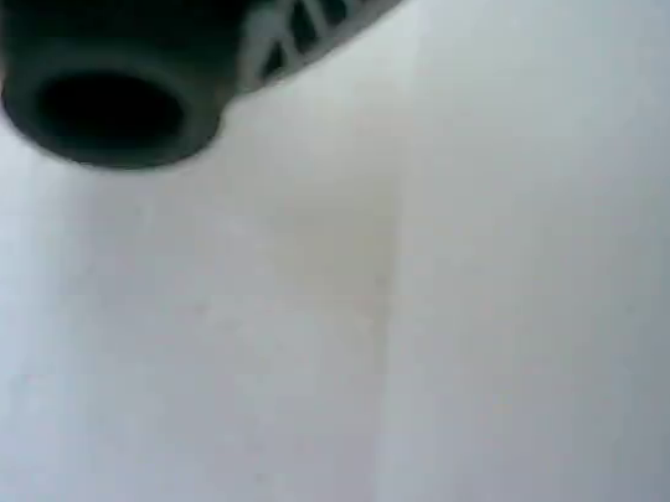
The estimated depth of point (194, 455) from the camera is 6.7 inches.
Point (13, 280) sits 6.3 inches from the camera.
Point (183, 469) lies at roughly 6.8 inches from the camera.
